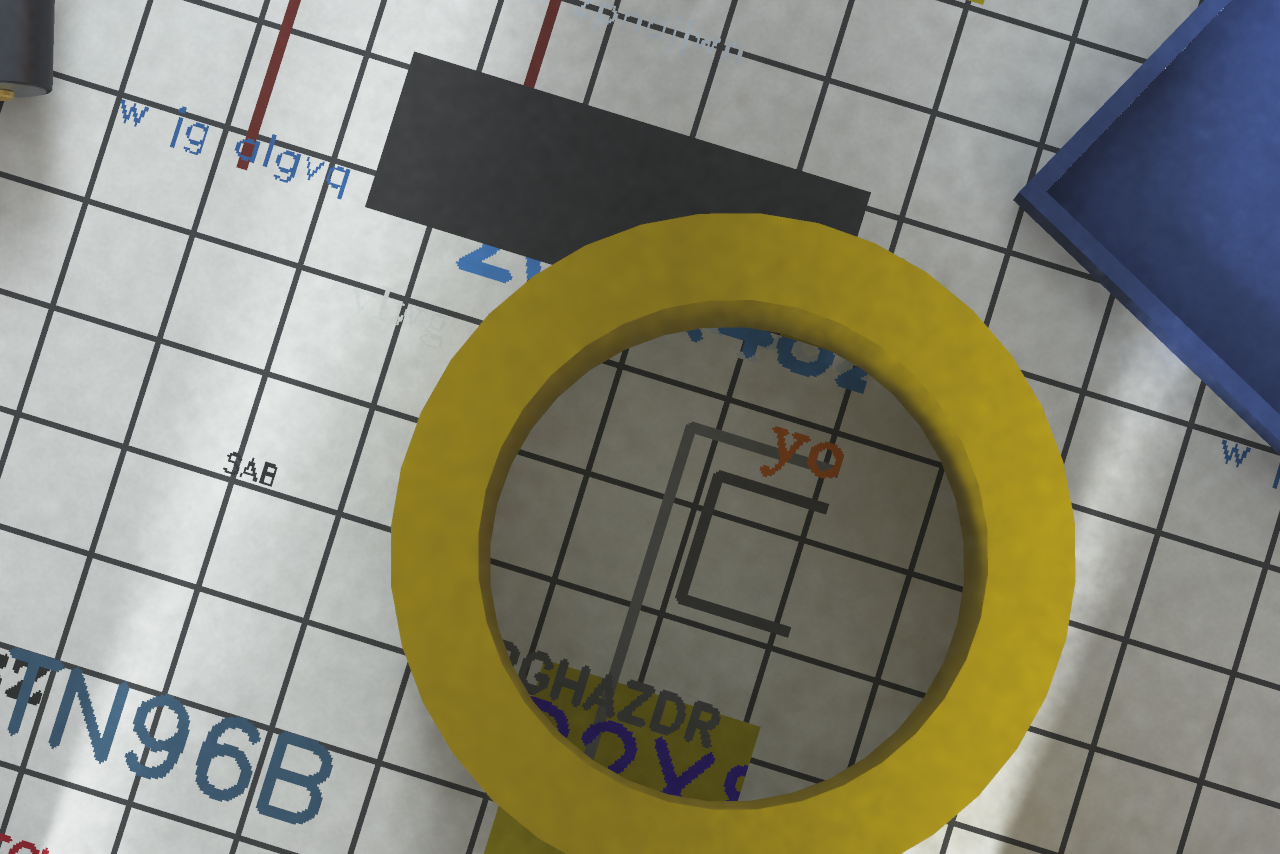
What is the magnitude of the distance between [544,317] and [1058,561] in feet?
0.278

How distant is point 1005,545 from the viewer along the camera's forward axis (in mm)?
630

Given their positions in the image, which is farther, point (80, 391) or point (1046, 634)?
point (80, 391)

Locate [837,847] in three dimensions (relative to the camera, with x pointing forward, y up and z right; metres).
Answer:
(0.627, -0.062, 0.029)

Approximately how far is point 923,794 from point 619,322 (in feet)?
0.274

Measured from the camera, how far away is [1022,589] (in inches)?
24.79

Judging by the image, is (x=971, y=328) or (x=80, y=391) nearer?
(x=971, y=328)

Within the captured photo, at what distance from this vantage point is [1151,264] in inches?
26.68

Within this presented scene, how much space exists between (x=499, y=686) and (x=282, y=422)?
0.074 m

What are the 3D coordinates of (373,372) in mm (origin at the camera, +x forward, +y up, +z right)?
(680, 9, -43)

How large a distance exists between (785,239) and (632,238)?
0.075ft

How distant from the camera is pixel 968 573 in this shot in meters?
0.668

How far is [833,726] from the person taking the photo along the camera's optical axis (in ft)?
2.219

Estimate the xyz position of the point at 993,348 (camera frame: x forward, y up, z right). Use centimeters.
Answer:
(63.2, 1.2, 5.3)

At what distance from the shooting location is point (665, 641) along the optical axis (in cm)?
67.7

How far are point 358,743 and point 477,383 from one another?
0.075 meters

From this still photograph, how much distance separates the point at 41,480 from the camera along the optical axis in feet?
2.228

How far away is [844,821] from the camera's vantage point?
0.627 m

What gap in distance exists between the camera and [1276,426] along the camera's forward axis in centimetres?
66.8

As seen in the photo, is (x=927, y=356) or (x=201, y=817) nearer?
(x=927, y=356)

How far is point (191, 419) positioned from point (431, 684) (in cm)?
7.6
